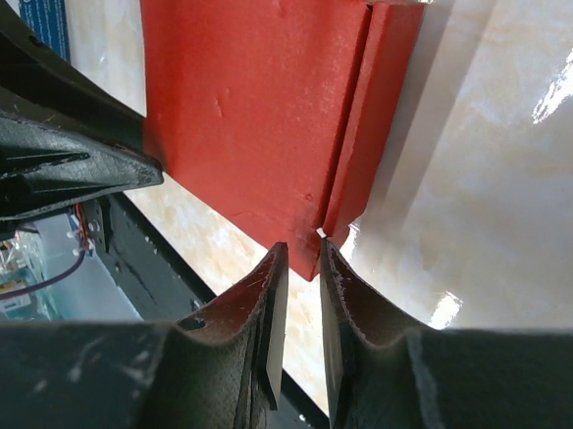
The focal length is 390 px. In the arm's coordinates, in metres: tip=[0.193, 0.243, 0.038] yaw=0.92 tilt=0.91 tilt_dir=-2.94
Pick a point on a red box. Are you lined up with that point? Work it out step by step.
Red box: at (276, 66)
Where the gripper would land if lowered straight down: (304, 249)
Error right in the picture ≈ -0.009 m
Error up in the picture ≈ 0.068 m
Picture right, in the arm's axes = (cos(yaw), sin(yaw)) = (cos(0.92), sin(0.92)) = (0.606, 0.796)
Picture up, in the arm's axes = (-sin(yaw), cos(yaw)) = (-0.796, 0.606)
Move = error right × picture right + error up × picture up = -0.009 × (0.606, 0.796) + 0.068 × (-0.796, 0.606) = (-0.060, 0.034) m
New position = tip + move = (0.193, 0.243) + (-0.060, 0.034) = (0.133, 0.277) m
Distance to move = √((-0.060)² + 0.034²) = 0.069 m
Lined up (within 0.02 m)? 0.069 ≥ 0.02, so no
